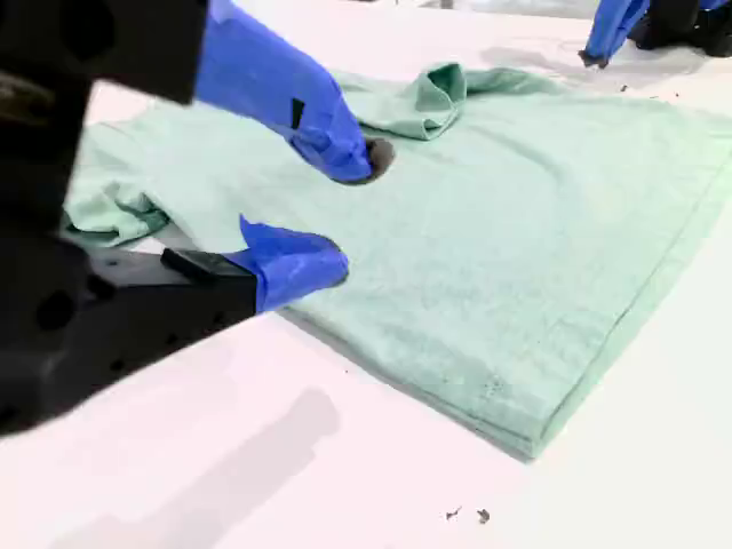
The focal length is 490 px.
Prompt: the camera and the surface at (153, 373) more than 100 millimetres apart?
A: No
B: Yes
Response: B

